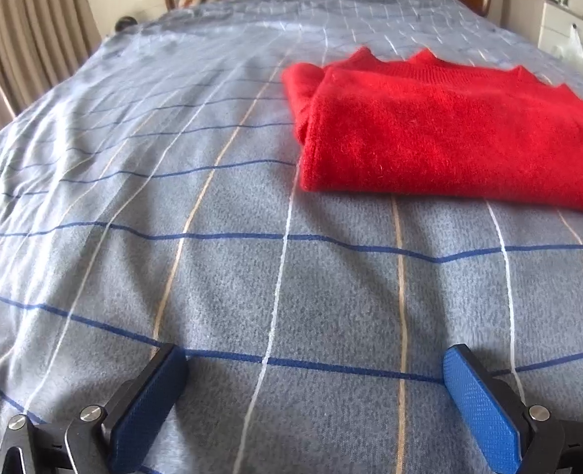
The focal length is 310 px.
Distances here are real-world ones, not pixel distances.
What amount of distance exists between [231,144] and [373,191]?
0.106 meters

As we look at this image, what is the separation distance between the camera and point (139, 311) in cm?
11.4

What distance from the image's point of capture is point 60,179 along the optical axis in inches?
8.41

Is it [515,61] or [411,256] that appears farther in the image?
[515,61]

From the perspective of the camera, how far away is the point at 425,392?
8.1 cm

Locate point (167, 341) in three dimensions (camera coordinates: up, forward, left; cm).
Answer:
(-3.8, 10.3, 4.7)

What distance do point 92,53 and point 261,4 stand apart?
5.227 ft

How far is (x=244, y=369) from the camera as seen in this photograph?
9.4cm

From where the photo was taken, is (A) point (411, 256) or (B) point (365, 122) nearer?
(A) point (411, 256)

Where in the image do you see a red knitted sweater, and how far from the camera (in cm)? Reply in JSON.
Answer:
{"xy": [462, 139], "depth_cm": 13.6}

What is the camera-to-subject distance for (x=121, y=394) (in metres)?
0.068

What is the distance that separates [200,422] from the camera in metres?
0.082

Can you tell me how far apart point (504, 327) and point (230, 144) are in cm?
18.7

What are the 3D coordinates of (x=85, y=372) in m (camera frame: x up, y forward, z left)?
(-0.053, 0.096, 0.086)

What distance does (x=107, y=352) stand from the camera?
102 mm

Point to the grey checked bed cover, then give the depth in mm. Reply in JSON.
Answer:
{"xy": [218, 228], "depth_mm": 140}

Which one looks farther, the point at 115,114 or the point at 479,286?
the point at 115,114

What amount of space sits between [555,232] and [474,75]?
25.3 centimetres

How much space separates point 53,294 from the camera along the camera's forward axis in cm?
12.4
